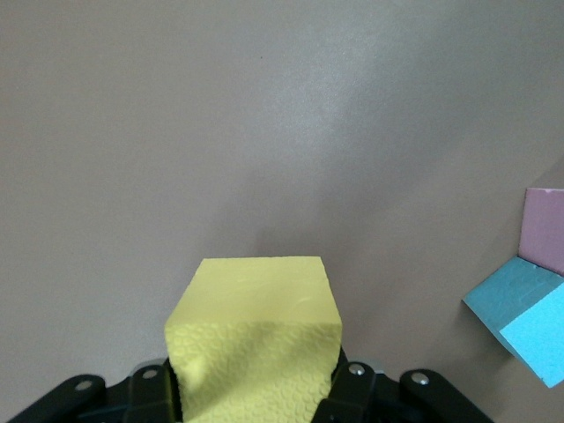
distance from camera to the yellow block located at x=256, y=348	114 millimeters.
further back: the point at x=83, y=341 or the point at x=547, y=75	The point at x=83, y=341.
the point at x=152, y=293 depth	315 millimeters.
